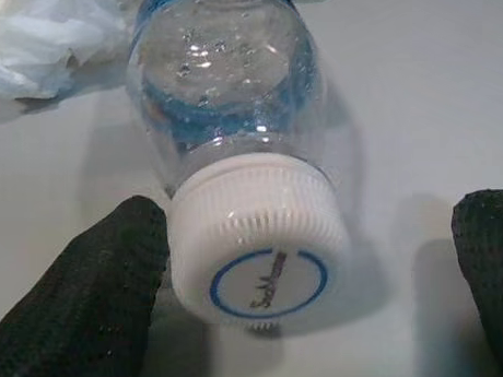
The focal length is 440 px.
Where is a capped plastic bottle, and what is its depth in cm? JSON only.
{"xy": [233, 174], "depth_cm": 7.0}
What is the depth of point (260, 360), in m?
0.09
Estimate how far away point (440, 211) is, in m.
0.12
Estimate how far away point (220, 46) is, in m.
0.10
